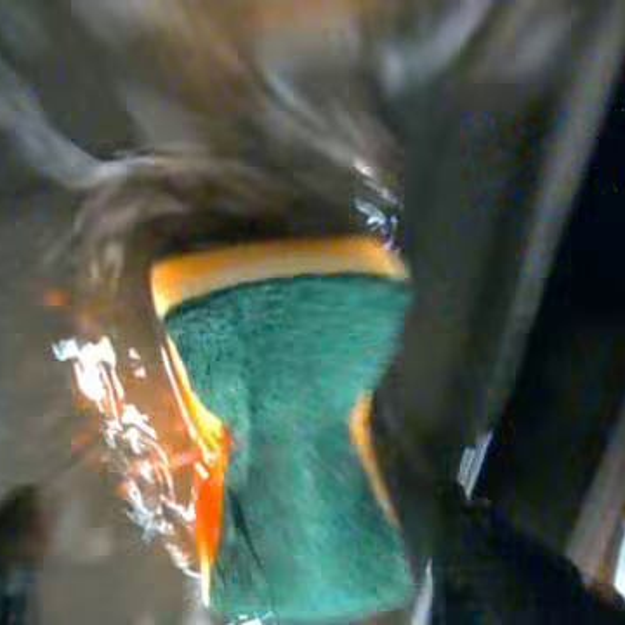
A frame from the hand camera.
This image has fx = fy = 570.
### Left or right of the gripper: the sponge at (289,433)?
Right.

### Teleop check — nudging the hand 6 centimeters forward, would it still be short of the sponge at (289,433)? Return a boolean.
False

